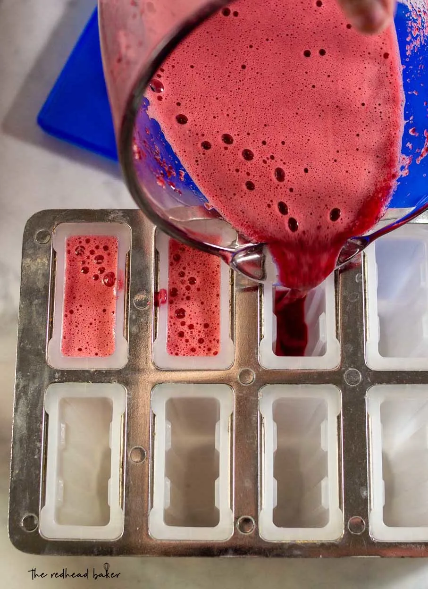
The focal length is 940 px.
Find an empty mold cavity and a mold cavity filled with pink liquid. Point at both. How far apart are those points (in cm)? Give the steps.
Empty mold cavity: pixel (83, 462), depth ≈ 38.6 cm
Mold cavity filled with pink liquid: pixel (89, 296), depth ≈ 37.0 cm
Difference across the image ≈ 6.8 cm
Depth difference = 38.6 - 37.0 = 1.6 cm
Straight-line distance = √(difference across the image² + depth difference²) = √(6.8² + 1.6²) = 7.0 cm
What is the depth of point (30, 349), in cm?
36.1
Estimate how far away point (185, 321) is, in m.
0.366
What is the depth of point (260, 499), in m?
0.353
